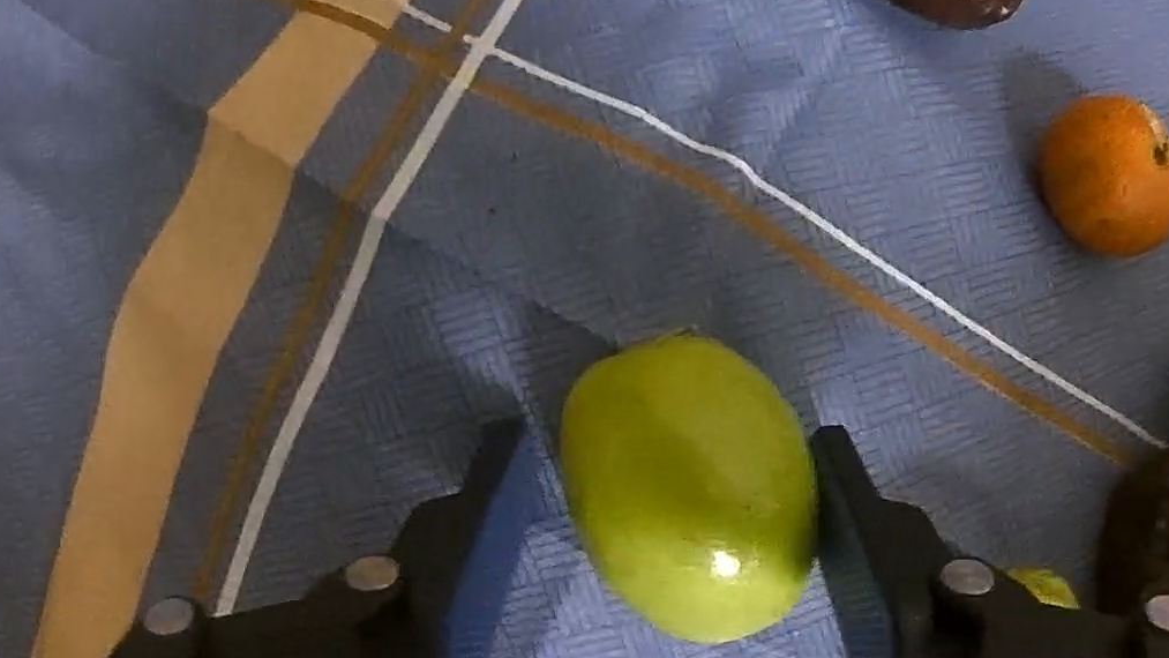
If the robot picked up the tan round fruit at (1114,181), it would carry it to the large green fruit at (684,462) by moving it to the left in the frame.
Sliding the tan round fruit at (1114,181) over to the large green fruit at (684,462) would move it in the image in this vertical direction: down.
